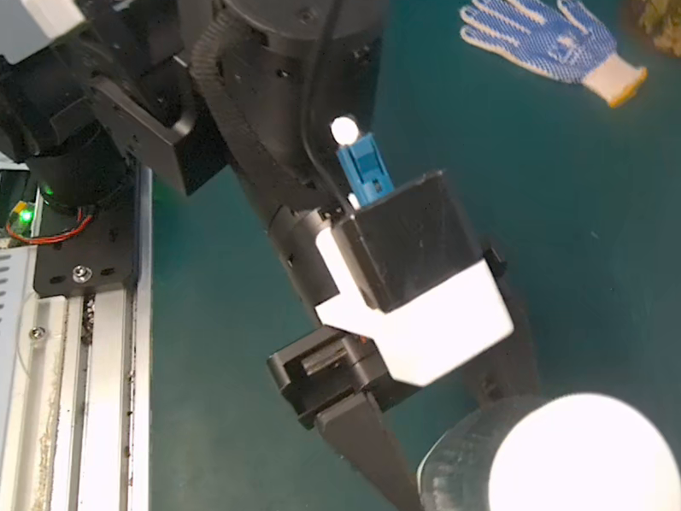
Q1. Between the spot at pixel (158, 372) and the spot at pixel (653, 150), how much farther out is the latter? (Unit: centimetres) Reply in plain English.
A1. Estimated 9.1 cm.

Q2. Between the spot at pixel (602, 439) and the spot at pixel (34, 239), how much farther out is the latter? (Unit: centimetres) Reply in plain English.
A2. Estimated 42.1 cm.

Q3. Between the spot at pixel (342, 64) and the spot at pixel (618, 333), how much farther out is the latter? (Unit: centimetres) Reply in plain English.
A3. Estimated 21.7 cm.

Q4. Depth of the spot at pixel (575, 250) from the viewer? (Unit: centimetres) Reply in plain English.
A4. Approximately 48.9 cm.

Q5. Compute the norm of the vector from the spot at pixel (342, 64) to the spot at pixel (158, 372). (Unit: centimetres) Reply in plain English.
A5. 31.3 cm or so.

